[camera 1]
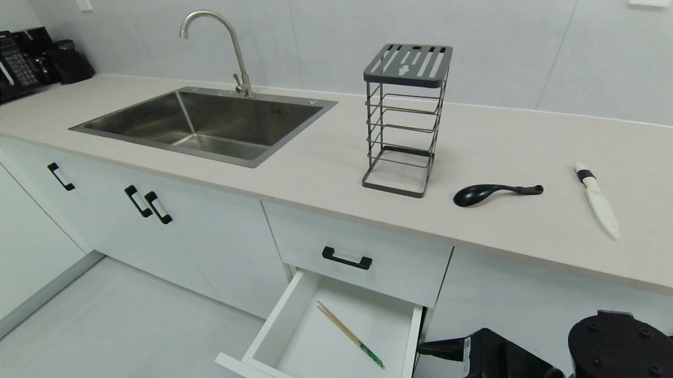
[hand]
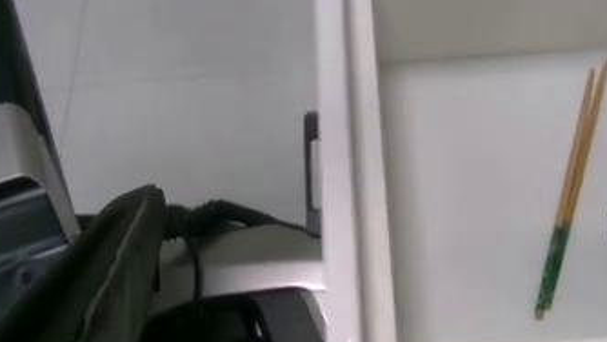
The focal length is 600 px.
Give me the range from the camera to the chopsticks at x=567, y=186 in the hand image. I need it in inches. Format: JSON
{"result_in": 19.1}

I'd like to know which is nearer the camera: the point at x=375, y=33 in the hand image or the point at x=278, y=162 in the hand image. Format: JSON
{"result": "point at x=375, y=33 in the hand image"}

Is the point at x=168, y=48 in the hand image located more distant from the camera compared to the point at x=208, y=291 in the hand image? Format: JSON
{"result": true}

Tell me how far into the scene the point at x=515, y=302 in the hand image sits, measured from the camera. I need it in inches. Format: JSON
{"result_in": 17.7}

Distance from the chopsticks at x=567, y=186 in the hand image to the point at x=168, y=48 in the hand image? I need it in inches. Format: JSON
{"result_in": 33.9}

